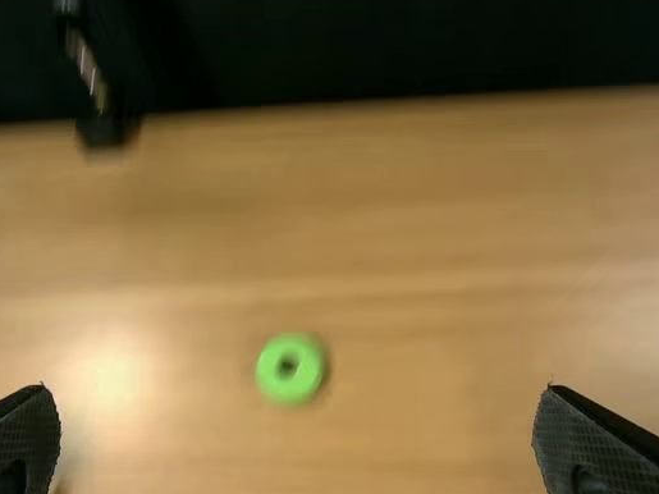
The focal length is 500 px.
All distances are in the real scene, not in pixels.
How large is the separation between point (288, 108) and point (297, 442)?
495mm

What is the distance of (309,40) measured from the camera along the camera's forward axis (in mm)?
634

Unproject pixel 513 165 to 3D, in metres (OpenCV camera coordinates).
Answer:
(0.189, -0.084, 0.524)

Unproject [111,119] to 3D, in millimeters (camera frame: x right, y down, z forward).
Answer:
(-243, -142, 533)

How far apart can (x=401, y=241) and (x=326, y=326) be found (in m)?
0.11

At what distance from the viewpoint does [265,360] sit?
389mm

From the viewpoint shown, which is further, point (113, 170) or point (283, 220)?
point (113, 170)

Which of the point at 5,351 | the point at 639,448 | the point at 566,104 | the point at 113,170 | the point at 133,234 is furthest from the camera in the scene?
the point at 566,104

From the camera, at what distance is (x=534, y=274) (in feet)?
1.48

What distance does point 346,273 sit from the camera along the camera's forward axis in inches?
17.92

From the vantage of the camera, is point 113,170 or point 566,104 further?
point 566,104

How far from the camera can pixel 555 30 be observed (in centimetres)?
62.7

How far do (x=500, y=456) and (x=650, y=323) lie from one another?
0.574 ft

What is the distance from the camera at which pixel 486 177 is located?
51.6cm

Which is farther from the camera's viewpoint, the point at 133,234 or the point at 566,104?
the point at 566,104

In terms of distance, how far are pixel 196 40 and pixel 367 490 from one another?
0.56m

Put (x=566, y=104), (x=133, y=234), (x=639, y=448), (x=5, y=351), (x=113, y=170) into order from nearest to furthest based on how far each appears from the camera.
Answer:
1. (x=639, y=448)
2. (x=5, y=351)
3. (x=133, y=234)
4. (x=113, y=170)
5. (x=566, y=104)

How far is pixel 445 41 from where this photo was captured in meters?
0.64

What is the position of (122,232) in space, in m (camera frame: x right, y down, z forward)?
(-0.208, -0.015, 0.485)

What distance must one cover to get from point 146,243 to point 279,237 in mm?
131

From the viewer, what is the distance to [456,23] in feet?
2.03

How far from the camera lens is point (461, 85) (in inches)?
27.26

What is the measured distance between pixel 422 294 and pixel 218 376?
0.614 ft
